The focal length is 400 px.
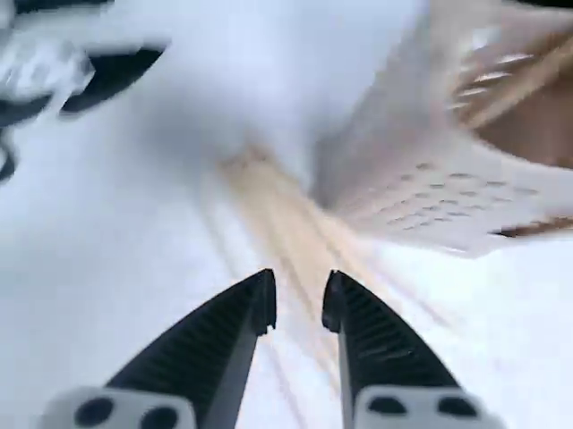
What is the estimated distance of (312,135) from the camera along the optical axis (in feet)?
0.993

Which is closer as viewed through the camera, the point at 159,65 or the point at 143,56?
the point at 143,56

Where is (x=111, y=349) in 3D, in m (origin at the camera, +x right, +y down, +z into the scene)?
(-0.108, 0.079, 0.238)

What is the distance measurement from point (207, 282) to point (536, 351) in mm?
247

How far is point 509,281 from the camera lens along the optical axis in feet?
1.015

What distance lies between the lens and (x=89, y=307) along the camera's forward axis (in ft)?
0.790

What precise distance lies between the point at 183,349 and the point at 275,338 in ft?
0.574

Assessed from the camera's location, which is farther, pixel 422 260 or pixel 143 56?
pixel 422 260

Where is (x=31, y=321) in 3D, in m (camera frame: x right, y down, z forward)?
(-0.151, 0.061, 0.232)

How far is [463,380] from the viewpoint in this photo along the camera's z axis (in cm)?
28.3

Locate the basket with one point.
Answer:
(430, 179)

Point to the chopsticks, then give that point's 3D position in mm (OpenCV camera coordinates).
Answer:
(286, 219), at (-5, 3, 281)

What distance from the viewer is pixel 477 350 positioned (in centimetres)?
29.1

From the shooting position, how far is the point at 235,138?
0.288 m

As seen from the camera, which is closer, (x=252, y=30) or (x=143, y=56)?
(x=143, y=56)

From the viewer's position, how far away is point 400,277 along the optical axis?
0.950 ft

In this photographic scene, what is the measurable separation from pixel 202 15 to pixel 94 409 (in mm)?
301

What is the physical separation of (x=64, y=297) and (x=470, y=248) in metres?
0.265

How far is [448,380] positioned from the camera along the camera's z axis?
0.280ft
